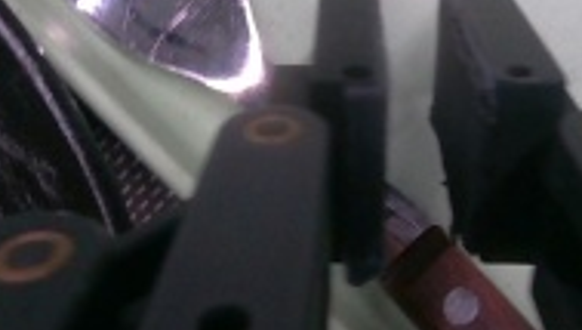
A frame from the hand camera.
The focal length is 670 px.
- Which is further off, the point at x=491, y=87 or the handle located at x=469, y=319?
- The handle located at x=469, y=319 is farther.
- What is the distance between the handle located at x=469, y=319 and the point at x=355, y=10, measured point to point? No need to be exact.
- Looks like 0.05 metres.
- Estimate the camera's range to the point at x=491, y=325. No need to be exact.
- 0.10 metres, roughly.
- Tell me the distance between the camera and the point at x=494, y=303. No need to be exact.
- Somewhere near 0.10 metres.
- distance from camera to the point at x=355, y=10? No need to be exact.
- Around 0.09 metres.
- Give me the range from the camera to the point at x=478, y=254. No need to be exact.
- Around 0.09 metres.
- how far away is the point at x=497, y=220 from the camera in this shot
No need to be exact.
- Depth: 0.08 metres.
- Report the depth value at the point at x=72, y=53. No need to be exact.
- 0.10 metres or so.
